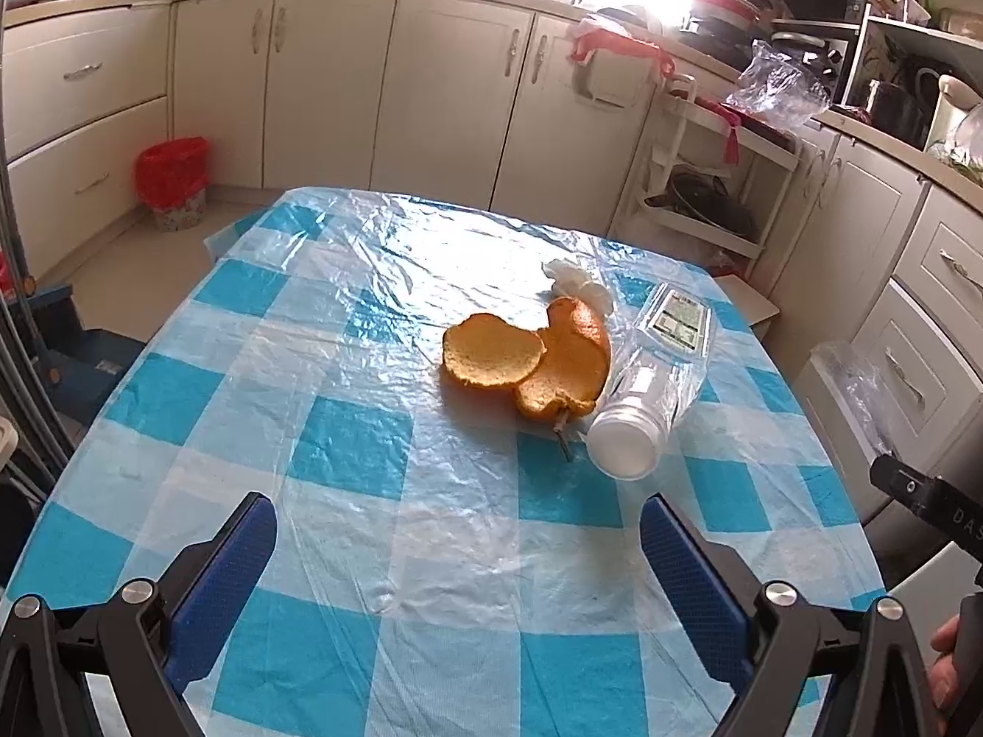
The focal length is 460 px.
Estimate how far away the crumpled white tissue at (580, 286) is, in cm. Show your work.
True size ≈ 6.5 cm
Edges: (542, 267), (614, 303)
Apparent size = √((614 - 542)² + (303 - 267)²) = 80 px
Distance = focal length · true size / apparent size = 460 · 6.5 / 80 = 37.4 cm
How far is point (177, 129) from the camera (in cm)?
111.6
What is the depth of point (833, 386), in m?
0.607
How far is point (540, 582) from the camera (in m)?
0.176
